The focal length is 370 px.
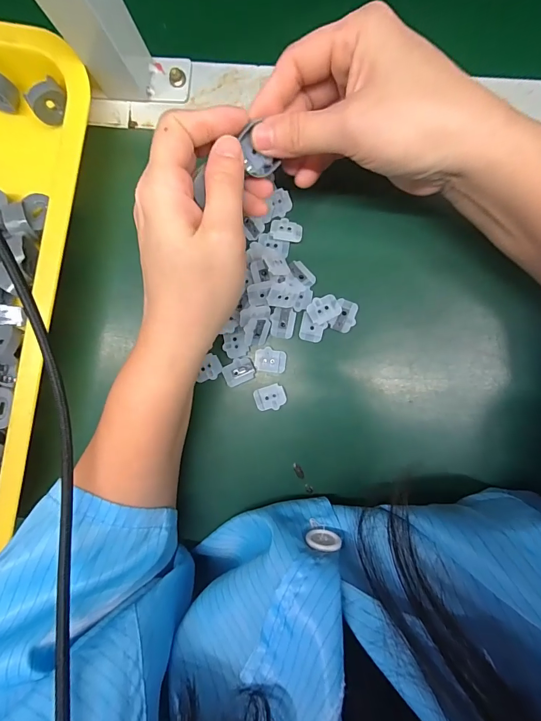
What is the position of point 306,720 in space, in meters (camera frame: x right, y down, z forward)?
(0.015, 0.153, 0.156)

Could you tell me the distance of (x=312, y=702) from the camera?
15.7 centimetres

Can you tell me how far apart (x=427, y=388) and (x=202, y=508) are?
0.18 meters

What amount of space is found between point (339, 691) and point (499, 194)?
0.23 meters

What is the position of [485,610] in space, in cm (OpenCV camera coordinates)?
(10.1, 11.7, 17.2)

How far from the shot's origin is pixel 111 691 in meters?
0.17

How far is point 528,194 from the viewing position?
17.0cm

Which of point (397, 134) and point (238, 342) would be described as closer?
point (397, 134)

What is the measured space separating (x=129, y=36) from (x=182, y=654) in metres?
0.37

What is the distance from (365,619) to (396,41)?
0.862ft

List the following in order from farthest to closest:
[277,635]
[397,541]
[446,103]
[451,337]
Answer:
[451,337] → [397,541] → [277,635] → [446,103]

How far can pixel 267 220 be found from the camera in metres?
0.25

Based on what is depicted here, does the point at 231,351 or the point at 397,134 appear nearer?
the point at 397,134

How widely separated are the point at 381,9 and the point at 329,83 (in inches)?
1.47

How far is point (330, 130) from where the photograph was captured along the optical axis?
6.77 inches

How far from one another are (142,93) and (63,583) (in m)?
0.30

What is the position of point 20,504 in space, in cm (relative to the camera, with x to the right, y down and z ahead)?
(-16.4, 9.4, 24.0)

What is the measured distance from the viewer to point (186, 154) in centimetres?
18.1

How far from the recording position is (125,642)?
0.585 feet

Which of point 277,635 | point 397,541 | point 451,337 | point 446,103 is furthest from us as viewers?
point 451,337

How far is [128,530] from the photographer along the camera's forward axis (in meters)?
0.21

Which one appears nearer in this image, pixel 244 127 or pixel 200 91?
pixel 244 127

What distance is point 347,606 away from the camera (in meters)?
0.18
